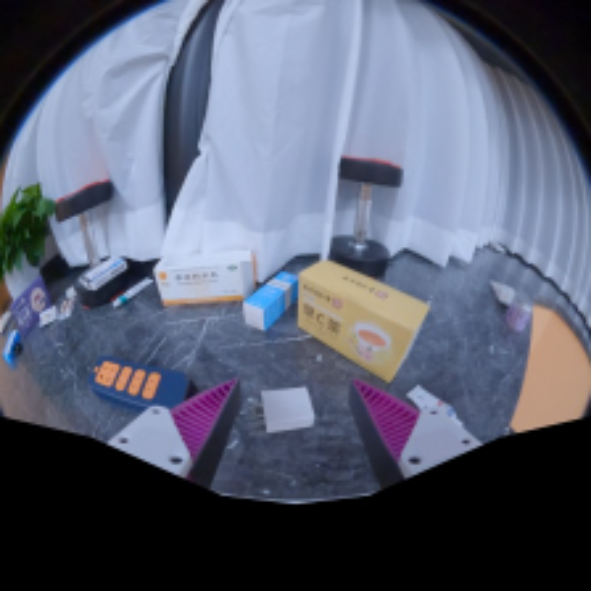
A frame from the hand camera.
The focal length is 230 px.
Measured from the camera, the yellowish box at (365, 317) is 26.6 cm away.
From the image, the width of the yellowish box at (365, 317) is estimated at 10.9 cm.
